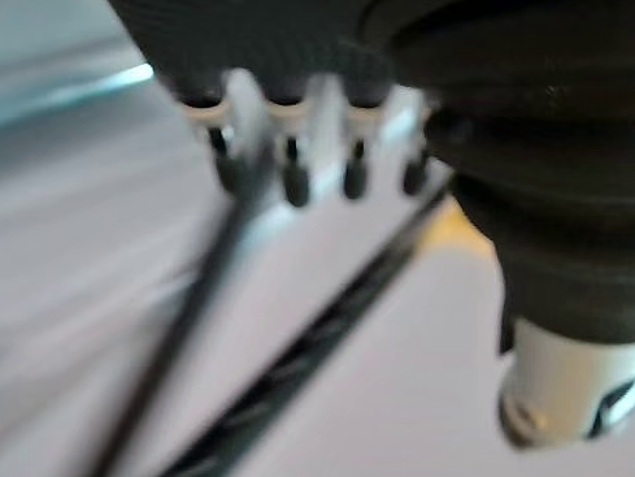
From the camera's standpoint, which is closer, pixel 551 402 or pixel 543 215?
pixel 543 215

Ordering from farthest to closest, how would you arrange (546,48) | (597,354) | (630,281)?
(597,354)
(630,281)
(546,48)

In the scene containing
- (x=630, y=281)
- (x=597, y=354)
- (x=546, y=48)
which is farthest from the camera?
(x=597, y=354)

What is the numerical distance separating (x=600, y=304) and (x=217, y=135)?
0.508 ft

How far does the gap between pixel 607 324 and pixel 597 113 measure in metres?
0.079

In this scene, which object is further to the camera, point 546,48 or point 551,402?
point 551,402

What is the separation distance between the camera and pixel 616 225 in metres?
0.081

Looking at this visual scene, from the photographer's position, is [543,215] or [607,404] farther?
[607,404]

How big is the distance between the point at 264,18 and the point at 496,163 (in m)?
0.050

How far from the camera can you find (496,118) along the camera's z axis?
0.075 metres

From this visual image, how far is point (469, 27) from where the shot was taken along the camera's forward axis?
0.216 ft

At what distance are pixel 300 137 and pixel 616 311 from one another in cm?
13.6

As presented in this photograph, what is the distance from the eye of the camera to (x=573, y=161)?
0.214 feet

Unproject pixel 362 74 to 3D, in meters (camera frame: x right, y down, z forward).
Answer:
(0.010, -0.035, 0.088)

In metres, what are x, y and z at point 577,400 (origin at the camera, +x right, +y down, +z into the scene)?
(0.100, 0.063, 0.150)

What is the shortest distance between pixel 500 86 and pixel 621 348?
4.02 inches

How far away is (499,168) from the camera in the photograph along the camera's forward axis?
7.3cm

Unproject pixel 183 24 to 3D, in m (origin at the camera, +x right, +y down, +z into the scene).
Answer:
(-0.026, -0.042, 0.080)

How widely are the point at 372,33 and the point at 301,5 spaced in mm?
14

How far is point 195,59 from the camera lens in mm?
88

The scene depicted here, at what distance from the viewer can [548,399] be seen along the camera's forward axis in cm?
15.7

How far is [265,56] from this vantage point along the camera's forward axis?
0.285 feet

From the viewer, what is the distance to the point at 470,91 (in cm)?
7.5
